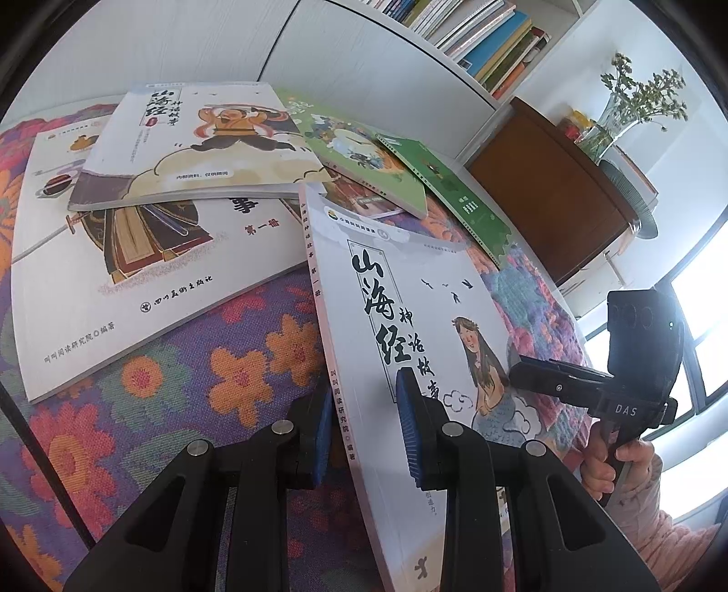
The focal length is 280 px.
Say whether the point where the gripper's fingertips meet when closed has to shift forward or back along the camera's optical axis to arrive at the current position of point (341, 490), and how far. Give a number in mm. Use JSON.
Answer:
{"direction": "back", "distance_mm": 37}

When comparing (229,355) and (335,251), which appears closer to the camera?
(229,355)

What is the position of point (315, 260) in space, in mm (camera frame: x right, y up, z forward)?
(-22, 21, 134)

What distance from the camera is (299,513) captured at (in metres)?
0.081

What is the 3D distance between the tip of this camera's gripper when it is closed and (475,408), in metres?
0.075

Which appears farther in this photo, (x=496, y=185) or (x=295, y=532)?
(x=496, y=185)

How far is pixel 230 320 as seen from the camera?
0.358 feet

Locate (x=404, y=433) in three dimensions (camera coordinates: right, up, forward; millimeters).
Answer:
(16, -47, 93)

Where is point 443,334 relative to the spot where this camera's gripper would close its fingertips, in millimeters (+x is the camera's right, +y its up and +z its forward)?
(52, 16, 36)

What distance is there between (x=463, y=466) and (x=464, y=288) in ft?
0.558

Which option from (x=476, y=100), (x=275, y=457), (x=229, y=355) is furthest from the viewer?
(x=476, y=100)

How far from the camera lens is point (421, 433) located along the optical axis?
0.254ft

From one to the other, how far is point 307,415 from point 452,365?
100mm

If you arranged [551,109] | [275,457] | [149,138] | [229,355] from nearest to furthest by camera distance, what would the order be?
[275,457] → [229,355] → [149,138] → [551,109]

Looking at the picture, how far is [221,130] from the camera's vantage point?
157 millimetres

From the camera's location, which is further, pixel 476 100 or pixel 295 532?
pixel 476 100

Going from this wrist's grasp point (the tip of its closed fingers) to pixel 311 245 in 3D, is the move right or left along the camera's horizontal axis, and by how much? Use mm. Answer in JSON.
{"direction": "left", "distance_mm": 25}

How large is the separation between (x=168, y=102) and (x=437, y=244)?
0.277 metres

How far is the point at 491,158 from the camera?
54.3 cm

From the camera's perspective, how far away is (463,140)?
0.531 m

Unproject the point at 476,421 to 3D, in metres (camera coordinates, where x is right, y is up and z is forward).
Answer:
(0.067, -0.069, 0.142)

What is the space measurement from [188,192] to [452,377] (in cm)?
18.0

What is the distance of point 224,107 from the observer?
0.178m

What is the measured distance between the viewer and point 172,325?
9.2 centimetres

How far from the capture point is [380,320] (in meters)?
0.143

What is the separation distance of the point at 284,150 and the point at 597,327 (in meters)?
1.967

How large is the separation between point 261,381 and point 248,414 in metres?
0.015
